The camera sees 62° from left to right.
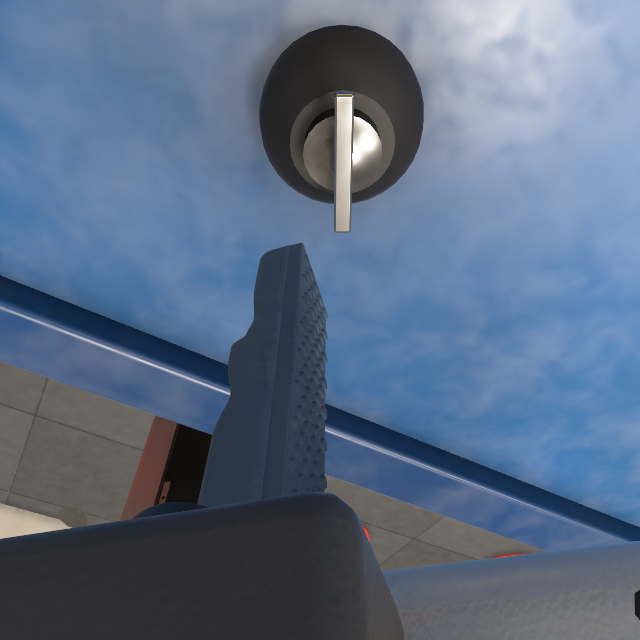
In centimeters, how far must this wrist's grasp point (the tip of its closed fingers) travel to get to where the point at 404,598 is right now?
9.4

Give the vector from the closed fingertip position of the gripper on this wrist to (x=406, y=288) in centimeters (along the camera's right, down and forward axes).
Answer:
(5.2, -0.8, 18.1)

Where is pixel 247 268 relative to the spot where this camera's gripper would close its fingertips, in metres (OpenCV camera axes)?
(-0.042, -0.019, 0.174)

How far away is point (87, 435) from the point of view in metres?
1.793

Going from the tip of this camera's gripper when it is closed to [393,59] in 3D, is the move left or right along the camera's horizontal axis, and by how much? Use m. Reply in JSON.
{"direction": "right", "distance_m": 0.031}

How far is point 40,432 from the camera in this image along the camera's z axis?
178.7 cm

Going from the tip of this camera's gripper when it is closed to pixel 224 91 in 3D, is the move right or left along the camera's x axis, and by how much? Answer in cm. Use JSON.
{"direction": "left", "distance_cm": 4.4}

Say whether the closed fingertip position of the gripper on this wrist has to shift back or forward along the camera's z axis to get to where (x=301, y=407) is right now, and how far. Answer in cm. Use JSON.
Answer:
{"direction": "back", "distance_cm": 4.4}

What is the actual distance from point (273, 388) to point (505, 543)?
2.406 m

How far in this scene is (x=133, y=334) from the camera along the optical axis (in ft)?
1.104

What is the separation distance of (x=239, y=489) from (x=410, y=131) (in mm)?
189

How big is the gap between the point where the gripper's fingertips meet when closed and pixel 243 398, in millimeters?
52

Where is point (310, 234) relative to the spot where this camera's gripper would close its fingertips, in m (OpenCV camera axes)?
(-0.005, -0.036, 0.159)

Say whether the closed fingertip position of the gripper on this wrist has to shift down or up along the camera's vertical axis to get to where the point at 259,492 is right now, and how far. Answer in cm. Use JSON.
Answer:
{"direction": "down", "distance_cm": 3.6}

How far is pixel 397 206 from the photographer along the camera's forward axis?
0.933 ft

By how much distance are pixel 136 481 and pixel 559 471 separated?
653mm

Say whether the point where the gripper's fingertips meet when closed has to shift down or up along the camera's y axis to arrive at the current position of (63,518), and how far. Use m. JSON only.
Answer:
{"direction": "down", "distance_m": 0.027}

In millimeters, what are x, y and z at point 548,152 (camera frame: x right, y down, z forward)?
(113, -83, 265)

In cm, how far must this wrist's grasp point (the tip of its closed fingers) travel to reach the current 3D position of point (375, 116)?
10.9

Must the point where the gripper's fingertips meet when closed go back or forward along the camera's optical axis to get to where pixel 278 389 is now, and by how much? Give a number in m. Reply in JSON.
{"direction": "back", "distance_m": 0.044}
